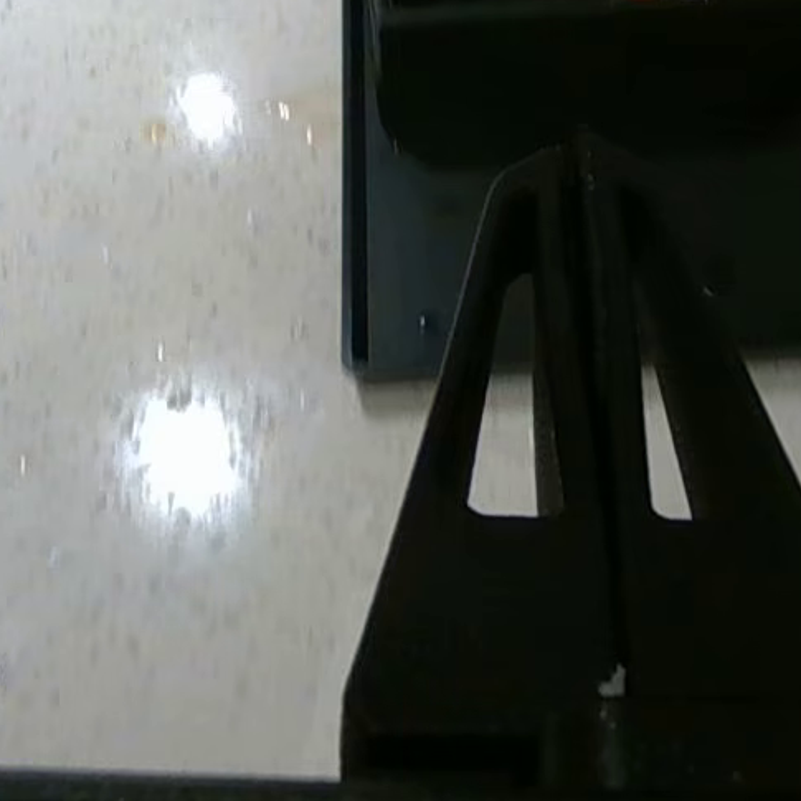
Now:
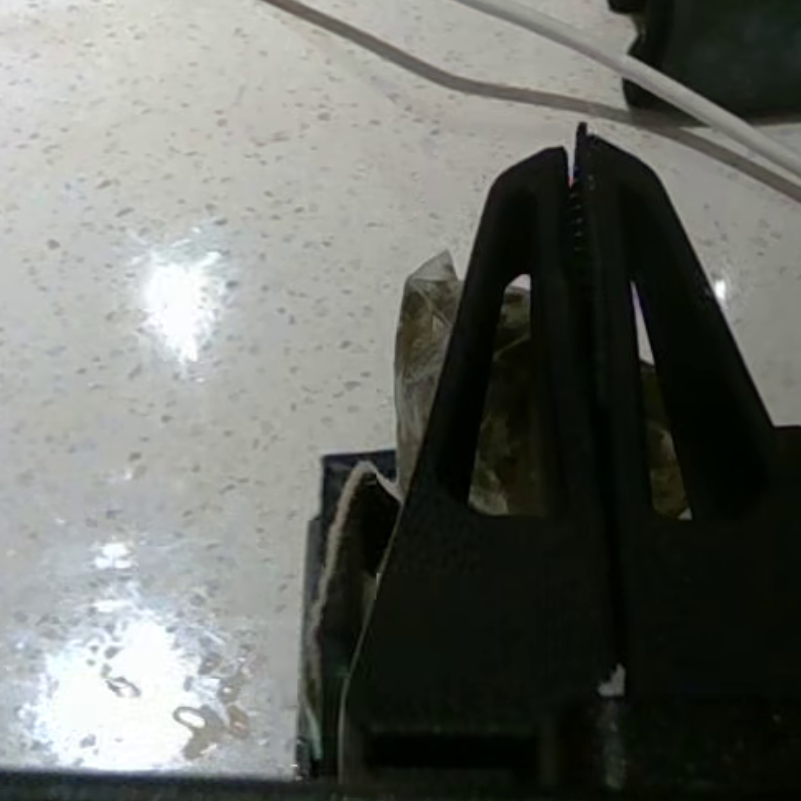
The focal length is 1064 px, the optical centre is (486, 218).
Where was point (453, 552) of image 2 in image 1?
on the gripper
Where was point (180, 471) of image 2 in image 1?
out of view
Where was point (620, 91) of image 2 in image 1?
out of view
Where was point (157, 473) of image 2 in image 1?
out of view
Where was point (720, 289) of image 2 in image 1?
out of view
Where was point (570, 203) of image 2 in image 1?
on the gripper
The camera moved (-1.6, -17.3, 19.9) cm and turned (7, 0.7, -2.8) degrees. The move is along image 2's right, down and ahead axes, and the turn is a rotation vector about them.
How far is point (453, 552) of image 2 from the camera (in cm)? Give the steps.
In image 1: it moves with the camera, so can't triangulate
Depth by eye: about 8.0 cm
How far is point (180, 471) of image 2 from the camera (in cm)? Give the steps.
In image 1: out of view, so can't triangulate
Depth by eye: about 28.8 cm
